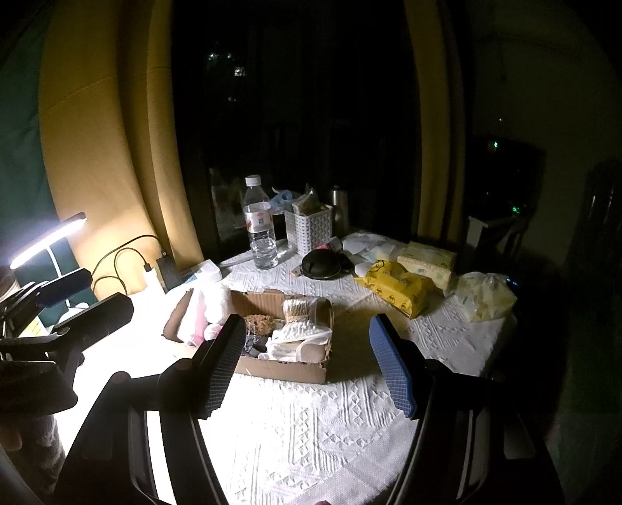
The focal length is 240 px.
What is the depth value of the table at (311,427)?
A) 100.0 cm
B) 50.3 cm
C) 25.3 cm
C
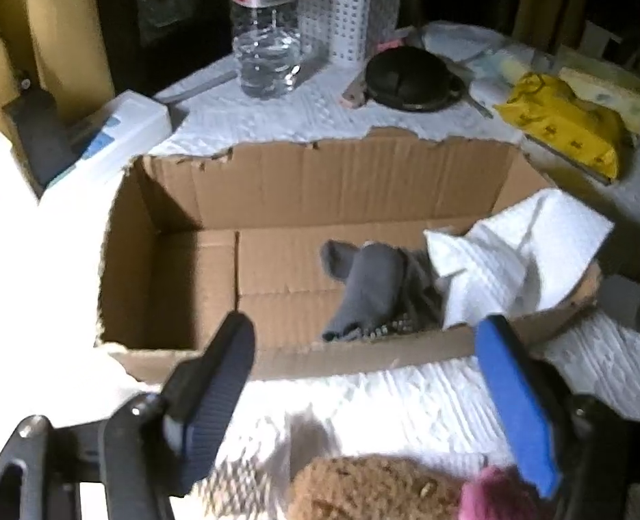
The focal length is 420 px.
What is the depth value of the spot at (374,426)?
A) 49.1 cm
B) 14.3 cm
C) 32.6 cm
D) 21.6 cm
D
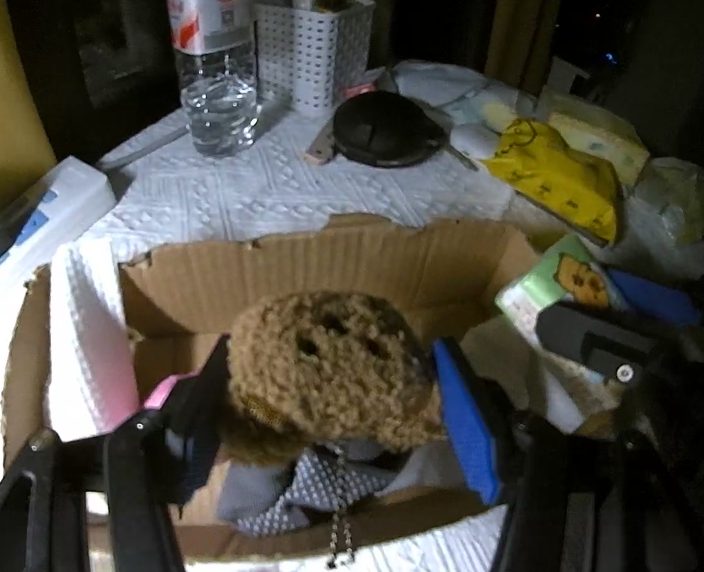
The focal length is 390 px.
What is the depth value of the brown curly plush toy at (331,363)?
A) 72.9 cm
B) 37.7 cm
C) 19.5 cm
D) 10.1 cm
D
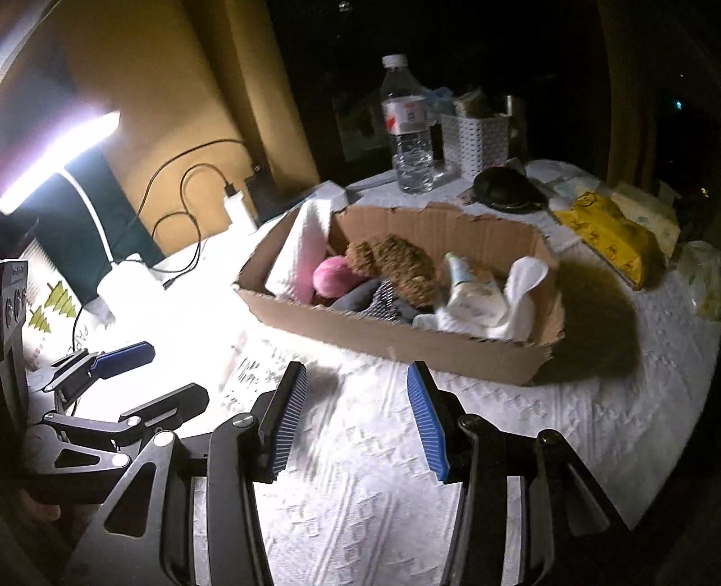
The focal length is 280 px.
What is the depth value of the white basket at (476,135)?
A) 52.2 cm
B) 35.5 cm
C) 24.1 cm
B
